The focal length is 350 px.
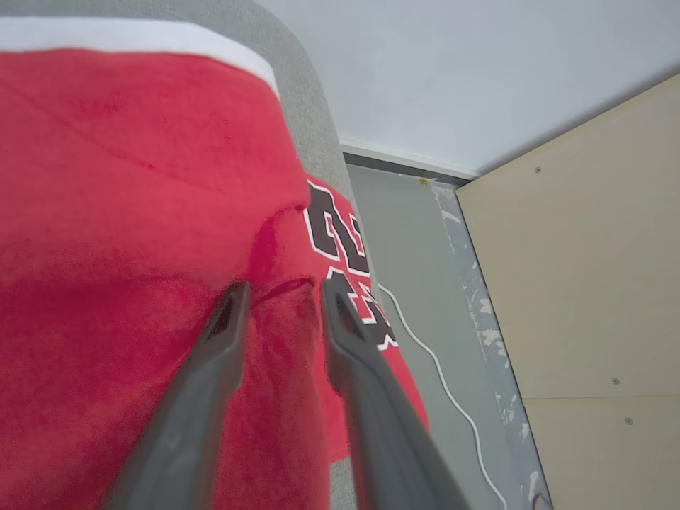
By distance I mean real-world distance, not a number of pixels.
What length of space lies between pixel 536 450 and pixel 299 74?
3.264 feet

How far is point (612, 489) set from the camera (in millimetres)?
739

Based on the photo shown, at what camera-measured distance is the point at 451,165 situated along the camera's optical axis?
95.3 centimetres

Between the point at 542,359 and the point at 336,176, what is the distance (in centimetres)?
83.8

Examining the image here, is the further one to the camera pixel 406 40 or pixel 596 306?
pixel 596 306

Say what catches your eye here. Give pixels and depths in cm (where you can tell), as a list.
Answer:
- white cable [440, 374]
- garment [54, 212]
- beige panel [622, 269]: 77.1 cm
- grey floor [410, 233]: 90.4 cm

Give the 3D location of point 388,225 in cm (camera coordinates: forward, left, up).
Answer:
(86.3, -11.4, 7.0)

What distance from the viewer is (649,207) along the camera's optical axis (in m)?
0.739

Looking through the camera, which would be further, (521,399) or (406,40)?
(521,399)

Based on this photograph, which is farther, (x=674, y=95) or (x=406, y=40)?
(x=674, y=95)

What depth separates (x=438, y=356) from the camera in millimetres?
787

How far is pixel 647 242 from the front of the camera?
740 millimetres

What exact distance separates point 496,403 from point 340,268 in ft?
2.726

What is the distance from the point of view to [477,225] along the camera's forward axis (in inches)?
41.10

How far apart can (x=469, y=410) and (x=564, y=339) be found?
0.282m

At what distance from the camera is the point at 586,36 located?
620 mm

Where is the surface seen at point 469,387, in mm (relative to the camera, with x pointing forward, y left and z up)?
(807, -293, -301)

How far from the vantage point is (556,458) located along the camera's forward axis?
82.9 centimetres
